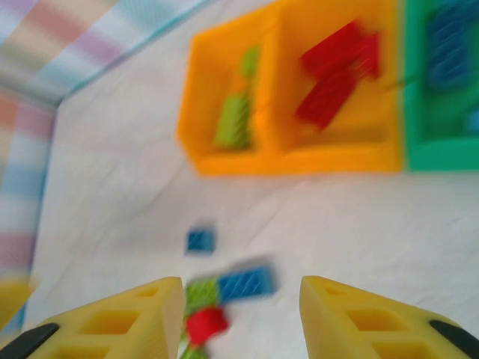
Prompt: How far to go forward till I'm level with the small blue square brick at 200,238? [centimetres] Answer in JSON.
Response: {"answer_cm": 23.8}

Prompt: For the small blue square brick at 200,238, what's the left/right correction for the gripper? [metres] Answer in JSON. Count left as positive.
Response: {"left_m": 0.049}

